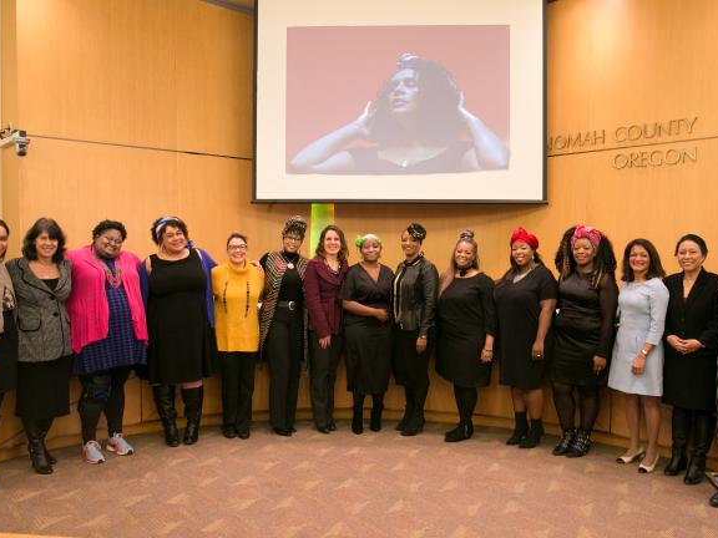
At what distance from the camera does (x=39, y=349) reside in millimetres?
3836

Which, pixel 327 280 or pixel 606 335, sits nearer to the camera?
pixel 606 335

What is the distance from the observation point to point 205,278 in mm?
4541

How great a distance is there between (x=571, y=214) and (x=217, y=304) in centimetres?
286

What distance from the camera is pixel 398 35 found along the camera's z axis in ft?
18.0

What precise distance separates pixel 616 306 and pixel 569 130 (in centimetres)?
174

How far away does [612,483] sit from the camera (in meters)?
3.80

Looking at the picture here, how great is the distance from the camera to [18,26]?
15.0ft

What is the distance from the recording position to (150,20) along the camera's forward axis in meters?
5.23

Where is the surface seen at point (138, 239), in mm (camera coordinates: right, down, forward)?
(-1729, -230, 5120)

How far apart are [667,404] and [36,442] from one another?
3899 mm

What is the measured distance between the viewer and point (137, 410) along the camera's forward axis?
4.94 meters

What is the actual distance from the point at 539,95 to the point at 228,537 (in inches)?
160

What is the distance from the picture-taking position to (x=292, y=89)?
5575 millimetres

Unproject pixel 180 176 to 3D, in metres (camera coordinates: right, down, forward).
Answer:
(-1.48, -0.77, 5.37)

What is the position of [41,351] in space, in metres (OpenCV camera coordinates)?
(-1.87, 0.49, 3.85)

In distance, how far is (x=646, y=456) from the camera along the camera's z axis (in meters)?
4.04

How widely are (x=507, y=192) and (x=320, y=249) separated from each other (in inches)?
64.5

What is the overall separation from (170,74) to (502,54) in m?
2.75

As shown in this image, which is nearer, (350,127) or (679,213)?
(679,213)

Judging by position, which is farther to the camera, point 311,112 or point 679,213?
point 311,112
